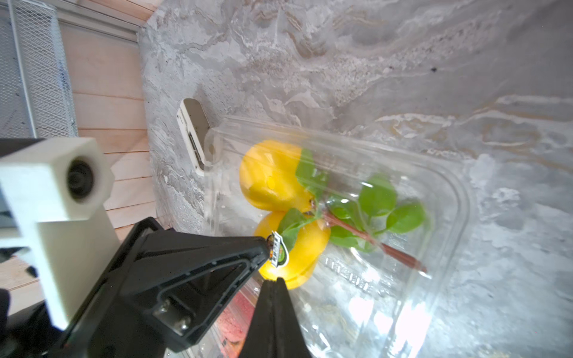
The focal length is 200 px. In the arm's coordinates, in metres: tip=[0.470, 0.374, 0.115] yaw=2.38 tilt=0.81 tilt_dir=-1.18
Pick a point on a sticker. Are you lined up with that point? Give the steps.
Sticker: at (278, 252)
Spot straight below the gripper: (348, 236)
Offset right in the picture ≈ -0.020 m
Offset up in the picture ≈ 0.001 m
Picture right, in the arm's axes = (cos(yaw), sin(yaw)) = (cos(2.38), sin(2.38)) = (-0.724, 0.690)
Picture up, in the arm's axes = (-sin(yaw), cos(yaw)) = (-0.690, -0.724)
Move = offset right · picture right + offset up · picture up = -0.020 · (-0.724, 0.690) + 0.001 · (-0.690, -0.724) = (0.014, -0.015) m
New position = tip + move = (0.470, 0.374) + (0.014, -0.015) = (0.484, 0.359) m
Length of the move = √(0.014² + (-0.015)²) = 0.021 m
Lined up (within 0.02 m)? 0.021 ≥ 0.02, so no
